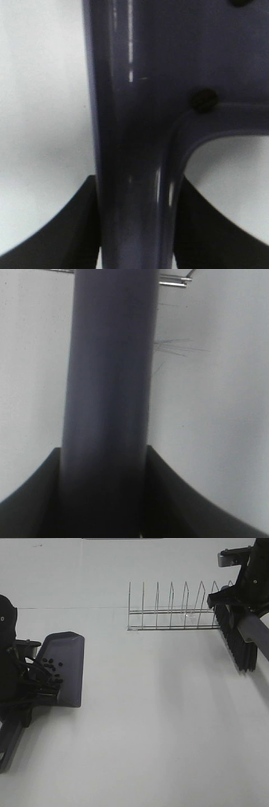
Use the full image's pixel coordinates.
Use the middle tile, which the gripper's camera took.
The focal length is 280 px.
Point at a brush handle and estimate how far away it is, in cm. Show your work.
Pixel: (109, 382)
Endpoints: (66, 400), (148, 406)
Size in the image = √((148 − 66)² + (406 − 400)²) = 82 px
Physical size ≈ 2.9 cm
Distance from the camera = focal length × physical size ÷ size in the image = 280 × 2.9 ÷ 82 = 9.9 cm
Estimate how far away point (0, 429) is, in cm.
21.2
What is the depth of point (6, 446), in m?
0.214
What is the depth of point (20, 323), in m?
0.210
